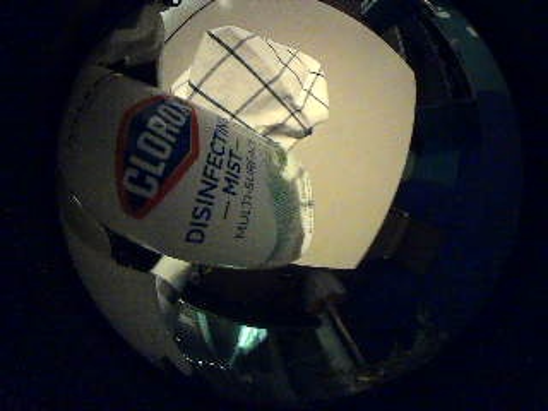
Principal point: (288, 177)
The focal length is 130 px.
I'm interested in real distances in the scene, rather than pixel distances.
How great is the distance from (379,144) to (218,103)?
0.367 meters

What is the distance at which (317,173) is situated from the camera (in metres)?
0.270

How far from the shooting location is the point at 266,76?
0.408ft

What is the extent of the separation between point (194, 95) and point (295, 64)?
15.1 centimetres

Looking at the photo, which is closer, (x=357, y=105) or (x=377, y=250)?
(x=357, y=105)

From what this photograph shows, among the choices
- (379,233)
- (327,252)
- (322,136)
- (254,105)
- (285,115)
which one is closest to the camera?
(254,105)

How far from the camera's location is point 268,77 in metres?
0.126

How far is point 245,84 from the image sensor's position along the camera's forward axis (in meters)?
0.125

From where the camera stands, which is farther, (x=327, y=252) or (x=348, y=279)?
(x=348, y=279)

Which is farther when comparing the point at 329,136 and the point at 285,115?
the point at 329,136

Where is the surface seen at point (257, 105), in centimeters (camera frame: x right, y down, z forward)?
(-4.1, -8.5, 14.9)

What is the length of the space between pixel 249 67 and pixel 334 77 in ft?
0.784

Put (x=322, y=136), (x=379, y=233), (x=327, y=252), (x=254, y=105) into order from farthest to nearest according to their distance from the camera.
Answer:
(x=379, y=233), (x=327, y=252), (x=322, y=136), (x=254, y=105)

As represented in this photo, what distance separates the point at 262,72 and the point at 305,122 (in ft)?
0.304

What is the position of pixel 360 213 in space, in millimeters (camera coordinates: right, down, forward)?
(188, 109, 308)

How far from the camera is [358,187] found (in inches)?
11.69

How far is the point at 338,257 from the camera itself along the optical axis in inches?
12.22

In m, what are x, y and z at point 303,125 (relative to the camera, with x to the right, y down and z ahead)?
(0.021, -0.071, 0.189)

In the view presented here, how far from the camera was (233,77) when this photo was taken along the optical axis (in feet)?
0.376

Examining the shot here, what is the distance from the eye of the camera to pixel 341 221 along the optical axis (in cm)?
29.7

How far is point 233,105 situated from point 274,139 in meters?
0.084

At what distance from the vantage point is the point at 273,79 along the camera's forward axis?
12.9 cm

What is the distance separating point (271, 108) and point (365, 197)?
0.307m
